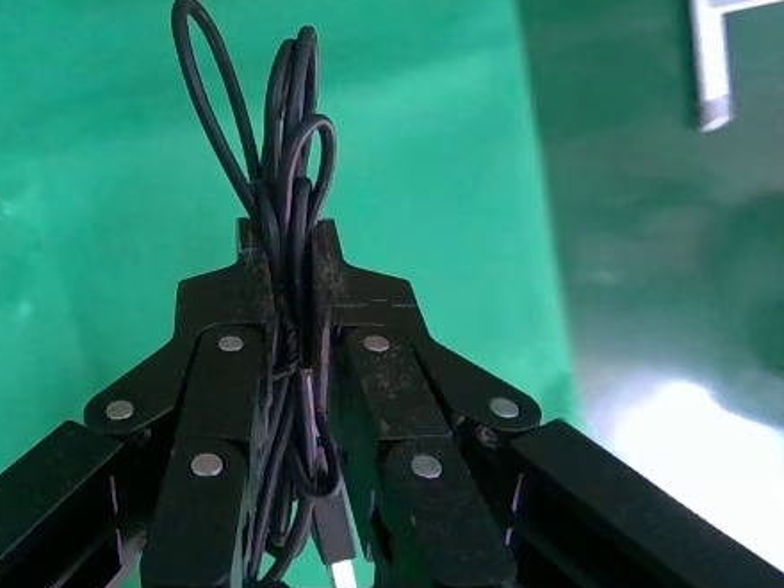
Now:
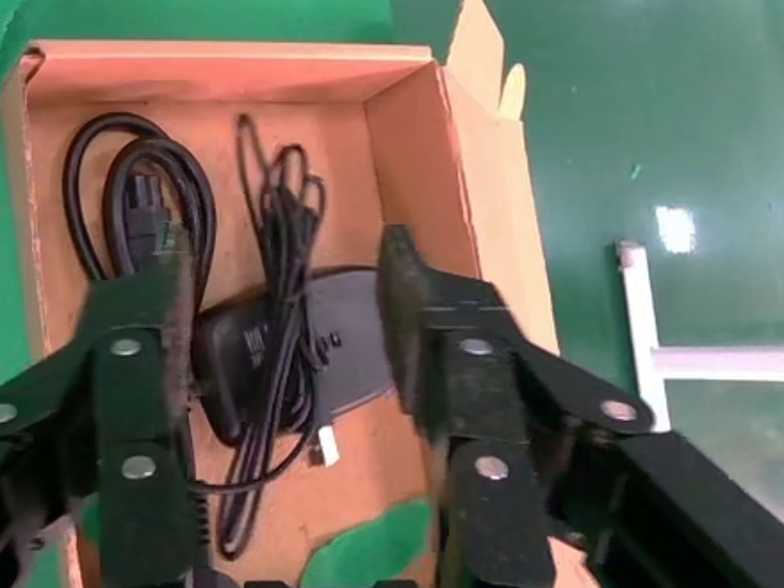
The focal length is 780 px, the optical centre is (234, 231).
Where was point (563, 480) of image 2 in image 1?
on the gripper
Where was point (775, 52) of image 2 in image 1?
out of view
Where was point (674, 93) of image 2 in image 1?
out of view
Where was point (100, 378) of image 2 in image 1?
on the gripper
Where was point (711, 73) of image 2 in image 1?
out of view
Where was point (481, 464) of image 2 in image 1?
on the gripper
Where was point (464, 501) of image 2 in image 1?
on the gripper
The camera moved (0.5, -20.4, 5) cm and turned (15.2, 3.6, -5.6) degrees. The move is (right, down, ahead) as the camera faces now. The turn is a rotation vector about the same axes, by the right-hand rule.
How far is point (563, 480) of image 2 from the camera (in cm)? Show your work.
In image 1: it moves with the camera, so can't triangulate
Depth by eye ≈ 10.7 cm
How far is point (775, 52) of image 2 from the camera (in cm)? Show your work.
In image 1: out of view, so can't triangulate
Depth by eye ≈ 184.0 cm
